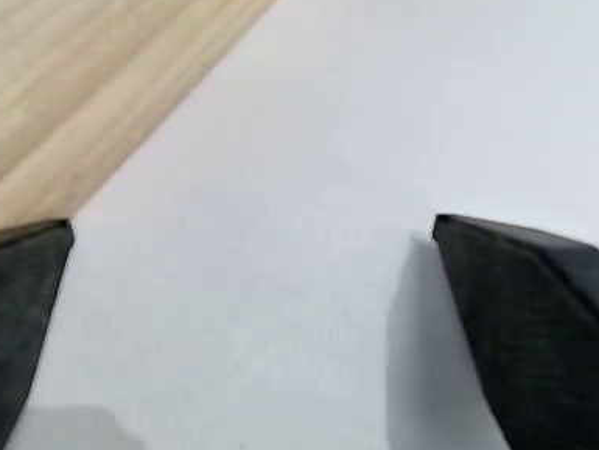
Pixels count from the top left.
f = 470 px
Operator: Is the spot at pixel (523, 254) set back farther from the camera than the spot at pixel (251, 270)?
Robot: no
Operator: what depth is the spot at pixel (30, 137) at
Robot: 8.4 centimeters
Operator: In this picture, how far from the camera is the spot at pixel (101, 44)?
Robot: 9.6 centimeters
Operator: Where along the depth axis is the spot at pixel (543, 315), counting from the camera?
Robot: 7.0 centimeters
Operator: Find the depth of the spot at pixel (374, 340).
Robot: 9.3 centimeters
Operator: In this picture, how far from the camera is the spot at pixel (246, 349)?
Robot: 8.8 centimeters
